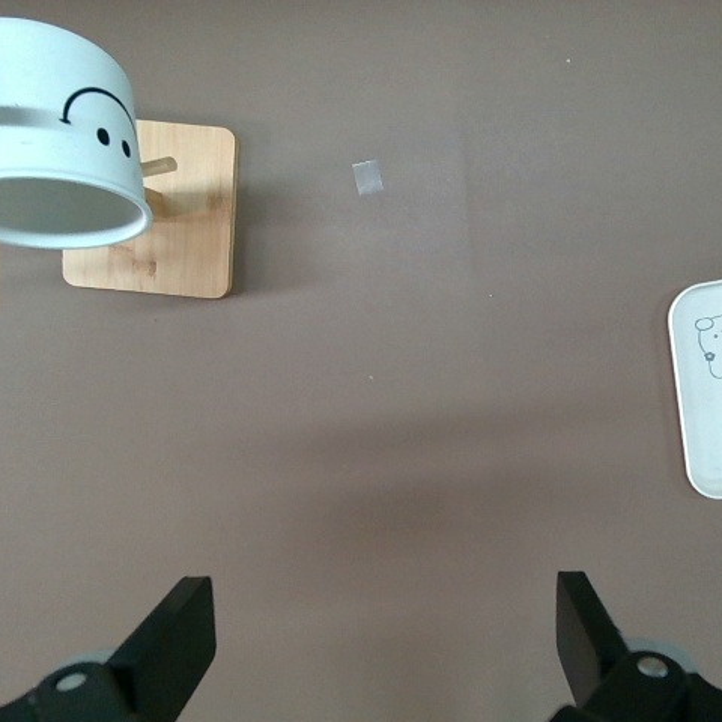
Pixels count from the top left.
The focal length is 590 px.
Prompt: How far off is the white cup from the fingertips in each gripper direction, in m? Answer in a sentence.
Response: For the tool tip to get to the white cup, move it 0.167 m left, 0.142 m up and 0.120 m forward.

